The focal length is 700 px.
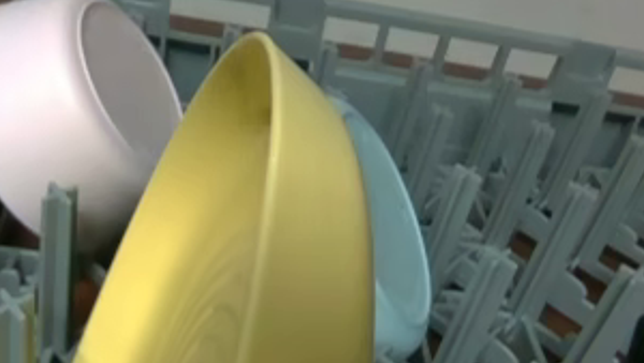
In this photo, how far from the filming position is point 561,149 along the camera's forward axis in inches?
18.78

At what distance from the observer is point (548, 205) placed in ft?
1.488

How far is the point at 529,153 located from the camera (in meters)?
0.363

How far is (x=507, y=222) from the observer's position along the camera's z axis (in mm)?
391

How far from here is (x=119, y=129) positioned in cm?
26.8

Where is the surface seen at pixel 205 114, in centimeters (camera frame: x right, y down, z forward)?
(-3.2, -1.8, 18.8)

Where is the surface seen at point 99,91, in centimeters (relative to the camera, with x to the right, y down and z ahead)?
(-8.7, -3.5, 26.6)

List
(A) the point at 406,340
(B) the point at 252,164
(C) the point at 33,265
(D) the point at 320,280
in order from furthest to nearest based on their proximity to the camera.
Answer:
(C) the point at 33,265
(A) the point at 406,340
(B) the point at 252,164
(D) the point at 320,280

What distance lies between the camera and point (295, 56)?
0.435 m

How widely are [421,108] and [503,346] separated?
17.8 cm

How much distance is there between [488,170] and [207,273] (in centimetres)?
29.7

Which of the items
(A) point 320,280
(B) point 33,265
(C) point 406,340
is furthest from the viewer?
(B) point 33,265

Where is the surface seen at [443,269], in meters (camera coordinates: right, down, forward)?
(0.056, 0.040, 0.335)

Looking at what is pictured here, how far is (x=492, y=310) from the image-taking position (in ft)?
0.889

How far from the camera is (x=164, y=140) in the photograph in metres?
0.302

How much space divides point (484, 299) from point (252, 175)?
127mm

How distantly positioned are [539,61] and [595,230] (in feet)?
0.420

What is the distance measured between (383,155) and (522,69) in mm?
223

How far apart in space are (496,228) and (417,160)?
58 millimetres

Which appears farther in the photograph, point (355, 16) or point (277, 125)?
point (355, 16)

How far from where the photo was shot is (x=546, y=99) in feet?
1.512

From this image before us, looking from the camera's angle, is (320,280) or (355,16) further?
(355,16)
